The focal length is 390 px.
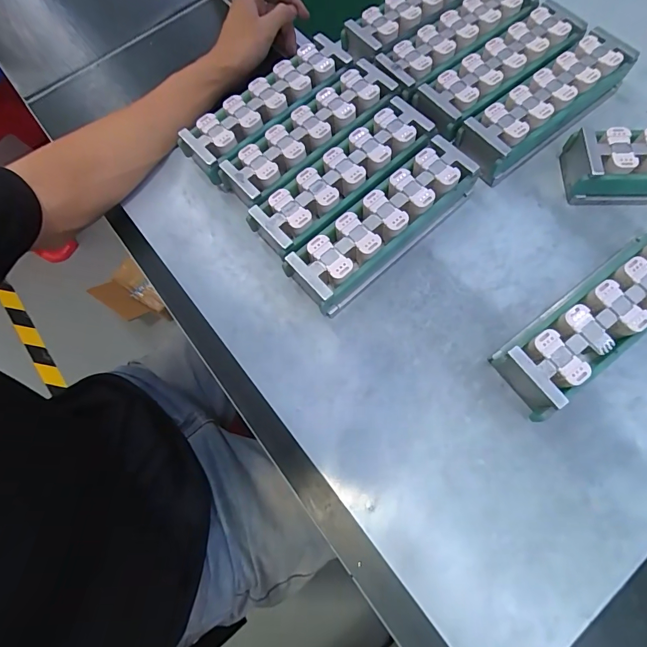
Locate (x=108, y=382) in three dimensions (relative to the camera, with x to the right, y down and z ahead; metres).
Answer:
(-0.272, 0.073, 0.510)

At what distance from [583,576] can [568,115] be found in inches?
16.07

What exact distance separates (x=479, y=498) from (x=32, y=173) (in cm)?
46.7

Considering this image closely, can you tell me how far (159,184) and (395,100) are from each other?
265mm

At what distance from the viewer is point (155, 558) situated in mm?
413

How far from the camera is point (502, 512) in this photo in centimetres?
30.5

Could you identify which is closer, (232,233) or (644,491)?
(644,491)

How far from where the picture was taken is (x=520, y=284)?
1.143 ft

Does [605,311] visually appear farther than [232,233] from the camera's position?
No

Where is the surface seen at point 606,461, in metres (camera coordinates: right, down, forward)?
(0.227, 0.109, 0.306)

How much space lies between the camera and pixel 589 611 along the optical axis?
0.926 ft

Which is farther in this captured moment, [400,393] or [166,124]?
[166,124]

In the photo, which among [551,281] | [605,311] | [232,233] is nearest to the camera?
[605,311]

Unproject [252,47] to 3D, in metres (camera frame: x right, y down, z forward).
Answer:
(-0.080, -0.318, 0.424)

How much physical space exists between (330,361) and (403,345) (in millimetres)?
67

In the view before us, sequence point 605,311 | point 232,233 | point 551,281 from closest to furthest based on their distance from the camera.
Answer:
1. point 605,311
2. point 551,281
3. point 232,233

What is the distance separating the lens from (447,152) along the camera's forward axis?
0.34 meters

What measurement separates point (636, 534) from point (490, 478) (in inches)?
4.25

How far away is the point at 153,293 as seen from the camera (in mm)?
1115

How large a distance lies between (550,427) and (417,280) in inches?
6.50

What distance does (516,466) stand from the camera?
0.31 m

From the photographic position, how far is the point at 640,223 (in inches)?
13.86

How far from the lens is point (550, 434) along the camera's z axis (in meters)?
0.31
